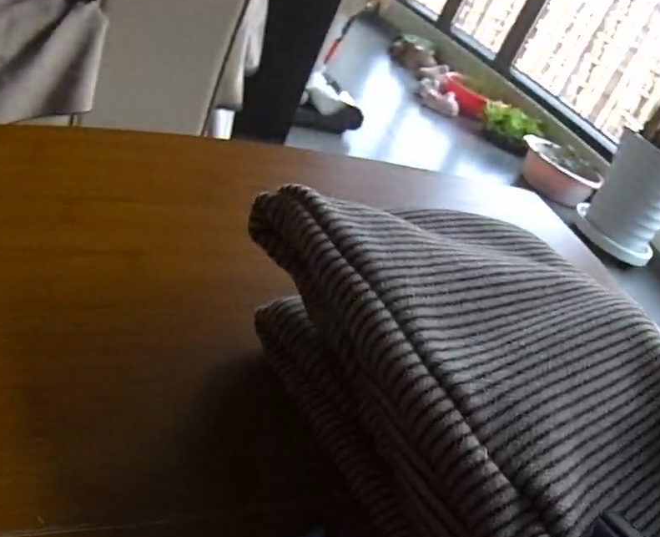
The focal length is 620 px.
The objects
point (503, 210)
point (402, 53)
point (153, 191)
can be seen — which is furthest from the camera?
point (402, 53)

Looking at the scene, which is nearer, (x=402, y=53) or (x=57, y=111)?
(x=57, y=111)

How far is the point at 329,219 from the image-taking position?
17.5 centimetres

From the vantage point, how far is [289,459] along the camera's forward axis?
0.206 metres

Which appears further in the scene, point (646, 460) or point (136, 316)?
point (136, 316)

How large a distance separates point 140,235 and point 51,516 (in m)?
0.151

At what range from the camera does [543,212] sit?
1.598 feet

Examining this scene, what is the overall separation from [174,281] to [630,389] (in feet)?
0.614

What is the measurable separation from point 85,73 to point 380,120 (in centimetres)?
157.3

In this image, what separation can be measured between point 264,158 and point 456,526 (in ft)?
0.986

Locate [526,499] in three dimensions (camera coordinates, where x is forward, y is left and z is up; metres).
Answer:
(0.126, -0.043, -0.051)

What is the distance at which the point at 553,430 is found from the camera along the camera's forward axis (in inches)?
5.62

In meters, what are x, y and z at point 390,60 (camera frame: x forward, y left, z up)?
(3.261, -0.284, 1.136)

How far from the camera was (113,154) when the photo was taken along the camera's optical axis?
0.338m

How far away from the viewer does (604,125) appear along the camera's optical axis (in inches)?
99.24

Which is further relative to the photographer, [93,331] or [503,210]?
[503,210]

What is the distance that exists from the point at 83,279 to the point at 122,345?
42 millimetres

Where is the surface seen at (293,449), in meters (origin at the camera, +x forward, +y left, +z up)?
(0.210, 0.014, -0.062)

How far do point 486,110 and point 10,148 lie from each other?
8.292 feet

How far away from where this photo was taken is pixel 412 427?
0.458 ft

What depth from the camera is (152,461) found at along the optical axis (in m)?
0.187

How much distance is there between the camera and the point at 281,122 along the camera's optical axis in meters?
1.684

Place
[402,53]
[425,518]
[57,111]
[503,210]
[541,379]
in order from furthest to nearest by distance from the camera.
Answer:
[402,53] > [57,111] > [503,210] > [541,379] > [425,518]
